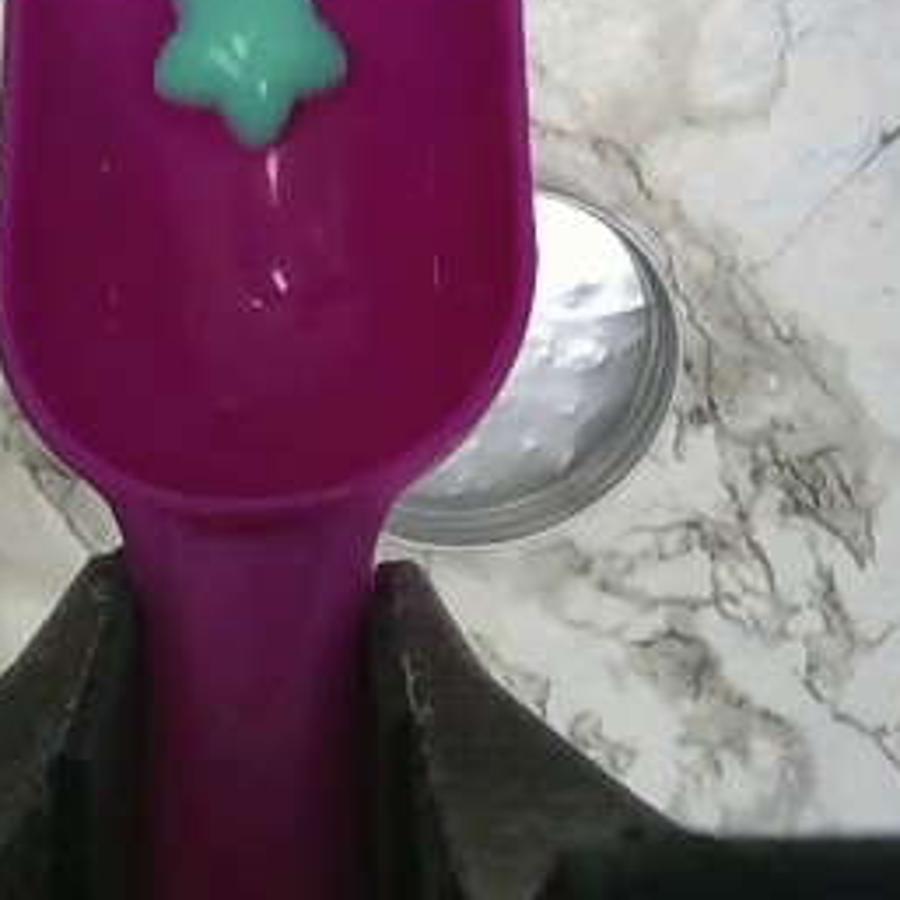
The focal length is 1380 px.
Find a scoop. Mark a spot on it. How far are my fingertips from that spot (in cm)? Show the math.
Where the fingertips would meet: pixel (279, 586), depth ≈ 14.9 cm
Scoop: pixel (246, 341), depth ≈ 15.4 cm
Forward = object depth - fingertip depth = 15.4 - 14.9 = 0.5 cm
Right of the fingertips ≈ -0.4 cm
Down from the fingertips ≈ -2.7 cm
Distance = √(forward² + right² + down²) = √(0.5² + (-0.4)² + (-2.7)²) = 2.8 cm
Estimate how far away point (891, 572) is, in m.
0.342
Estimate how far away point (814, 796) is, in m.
0.379
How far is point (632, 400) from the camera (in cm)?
30.7
